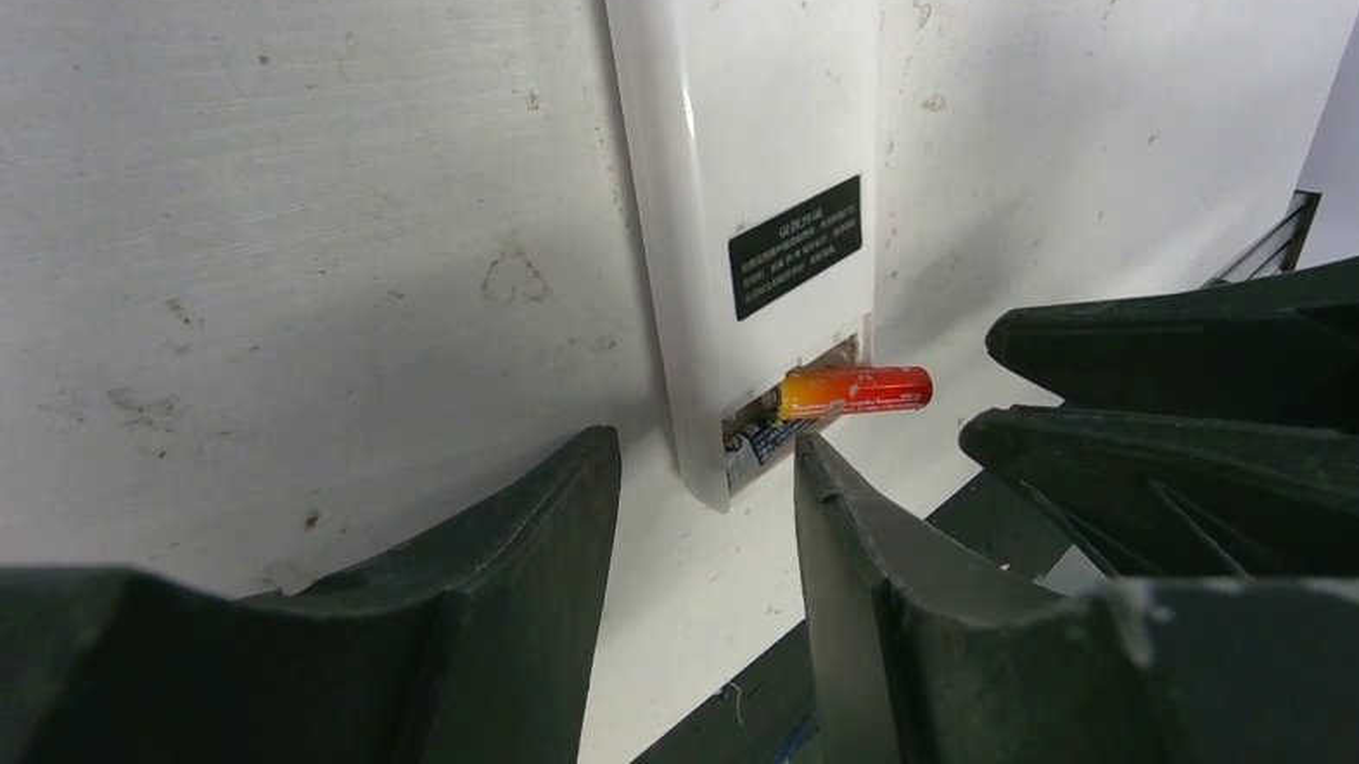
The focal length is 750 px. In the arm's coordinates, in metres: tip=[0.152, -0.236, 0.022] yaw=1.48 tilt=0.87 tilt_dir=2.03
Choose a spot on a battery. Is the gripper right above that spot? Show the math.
Battery: pixel (853, 388)
Going straight down, the gripper lands at: (690, 435)
Offset right in the image ≈ 0.039 m
Offset up in the image ≈ 0.000 m
Image right, in the arm's axes = (cos(yaw), sin(yaw)) = (cos(1.48), sin(1.48)) = (0.091, 0.996)
Image up, in the arm's axes = (-sin(yaw), cos(yaw)) = (-0.996, 0.091)
Move = offset right × image right + offset up × image up = 0.039 × (0.091, 0.996) + 0.000 × (-0.996, 0.091) = (0.004, 0.039) m
Target = tip + move = (0.152, -0.236) + (0.004, 0.039) = (0.156, -0.197) m
Distance to move = √(0.004² + 0.039²) = 0.039 m
Lined up (within 0.02 m)? 0.039 ≥ 0.02, so no
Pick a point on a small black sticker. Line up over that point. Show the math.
Small black sticker: pixel (780, 253)
Going straight down, the gripper lands at: (690, 435)
Offset right in the image ≈ 0.018 m
Offset up in the image ≈ 0.036 m
Image right, in the arm's axes = (cos(yaw), sin(yaw)) = (cos(1.48), sin(1.48)) = (0.091, 0.996)
Image up, in the arm's axes = (-sin(yaw), cos(yaw)) = (-0.996, 0.091)
Move = offset right × image right + offset up × image up = 0.018 × (0.091, 0.996) + 0.036 × (-0.996, 0.091) = (-0.034, 0.021) m
Target = tip + move = (0.152, -0.236) + (-0.034, 0.021) = (0.118, -0.215) m
Distance to move = √((-0.034)² + 0.021²) = 0.040 m
Lined up to begin with (within 0.02 m)? 0.040 ≥ 0.02, so no
